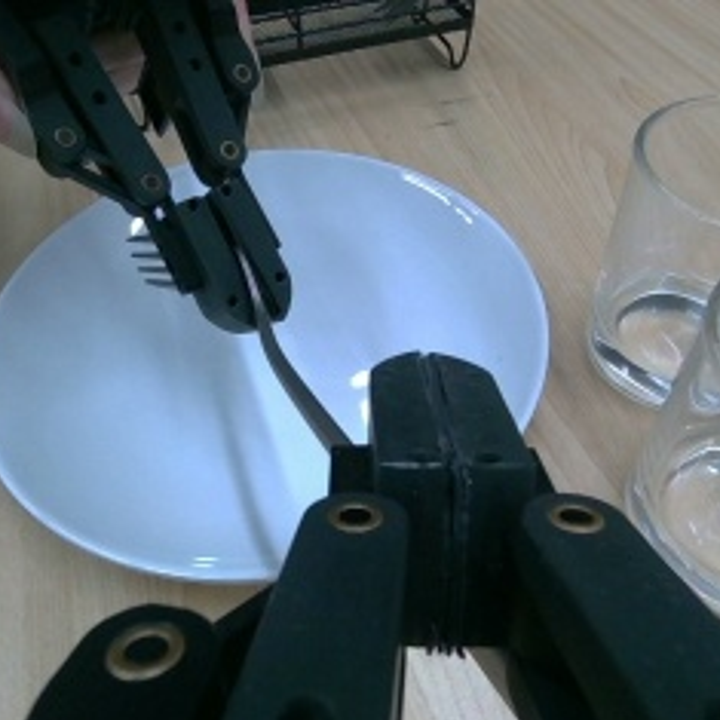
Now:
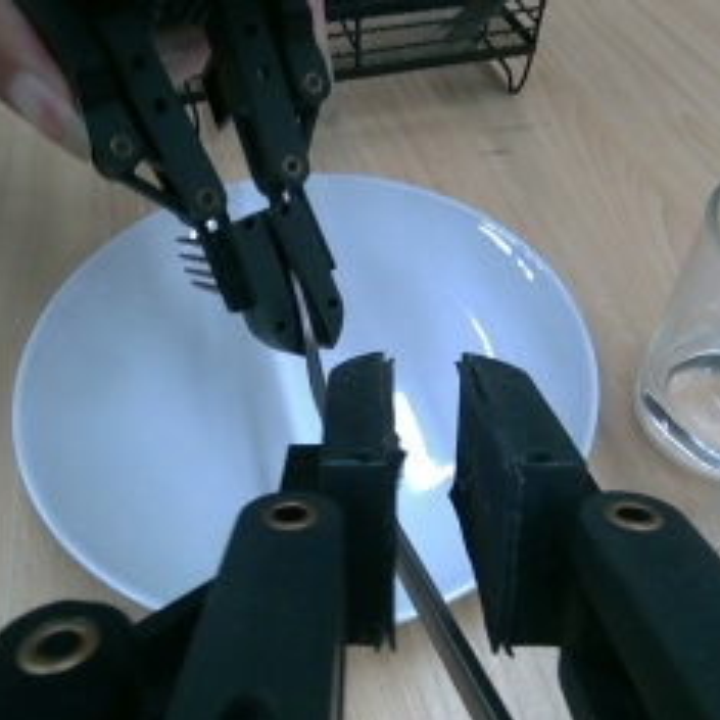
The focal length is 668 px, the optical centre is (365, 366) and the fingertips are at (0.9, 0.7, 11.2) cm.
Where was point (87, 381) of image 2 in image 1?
[46, 362]
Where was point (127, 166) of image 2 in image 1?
[71, 157]
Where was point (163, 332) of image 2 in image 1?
[116, 313]
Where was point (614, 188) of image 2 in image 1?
[557, 150]
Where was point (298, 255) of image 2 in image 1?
[243, 233]
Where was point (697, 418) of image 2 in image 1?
[647, 354]
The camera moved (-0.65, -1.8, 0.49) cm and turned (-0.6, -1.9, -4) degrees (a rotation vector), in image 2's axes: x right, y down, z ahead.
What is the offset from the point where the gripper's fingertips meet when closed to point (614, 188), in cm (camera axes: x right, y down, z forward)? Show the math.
Same point in image 1: (557, 150)
Lens distortion: small
With the camera's turn undone = (557, 150) rotated by (0.6, 1.9, 4) degrees = (597, 155)
Parallax in y = 155 − 188 = -33 px
Pixels from centre = 155 − 366 = -211 px
Depth = (focal length × move down − pixels from centre × move ahead) ÷ parallax = (668 × (-1.8) − (-211) × 0.49) ÷ (-33) = (-1202.4 − (-103.39)) ÷ (-33) = -1099.01 ÷ (-33) = 33.3 cm
Right of the camera ≈ 12.5 cm
Down from the camera ≈ -9.0 cm
From the fingertips = (right, down, depth) − fingertips = (12.5, -9.0, 33.3) − (0.9, 0.7, 11.2) = (11.6, -9.7, 22.1) cm
Between the fingers? no
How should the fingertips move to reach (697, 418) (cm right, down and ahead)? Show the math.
Same point in image 1: (647, 354)
Lens distortion: small
With the camera's turn undone = (647, 354) rotated by (0.6, 1.9, 4) degrees = (674, 368)
Parallax in y = 368 − 418 = -50 px
Pixels from centre = 368 − 366 = 2 px
Depth = (focal length × move down − pixels from centre × move ahead) ÷ parallax = (668 × (-1.8) − 2 × 0.49) ÷ (-50) = (-1202.4 − 0.98) ÷ (-50) = -1203.38 ÷ (-50) = 24.1 cm
Right of the camera = (x − centre x) × depth ÷ focal length = (697 − 365) × 24.1 ÷ 668 = 12.0 cm
Down from the camera = (y − centre y) × depth ÷ focal length = (418 − 366) × 24.1 ÷ 668 = 1.9 cm
From the fingertips = (right, down, depth) − fingertips = (12.0, 1.9, 24.1) − (0.9, 0.7, 11.2) = (11.1, 1.2, 12.9) cm
Between the fingers? no
